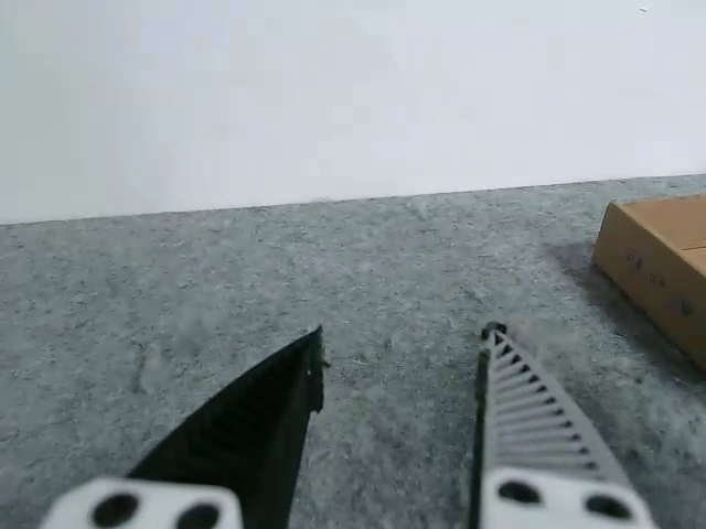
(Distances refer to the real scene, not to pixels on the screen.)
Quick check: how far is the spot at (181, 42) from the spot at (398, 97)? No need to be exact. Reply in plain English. The segment joining the spot at (181, 42) and the spot at (398, 97) has a length of 7 in.
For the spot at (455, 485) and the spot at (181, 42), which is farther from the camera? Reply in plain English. Out of the spot at (455, 485) and the spot at (181, 42), the one further from the camera is the spot at (181, 42).
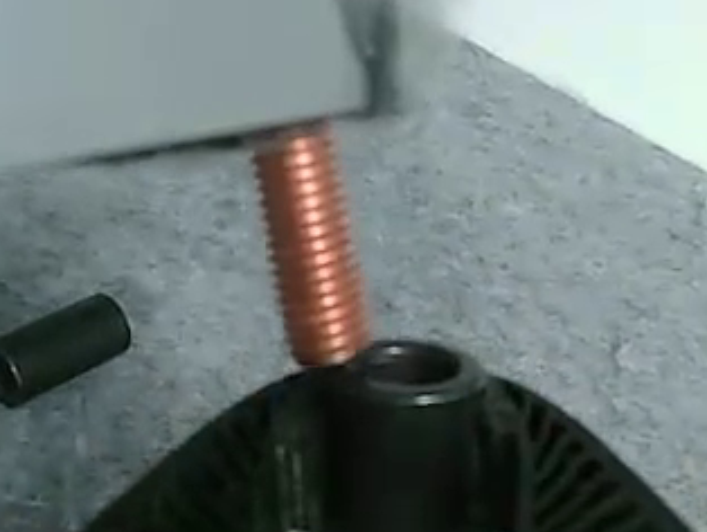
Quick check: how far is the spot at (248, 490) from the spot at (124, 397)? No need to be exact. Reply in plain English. The segment joining the spot at (248, 490) and the spot at (124, 397) has a length of 7 in.
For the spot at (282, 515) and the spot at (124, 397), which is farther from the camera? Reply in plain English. Out of the spot at (282, 515) and the spot at (124, 397), the one further from the camera is the spot at (124, 397).
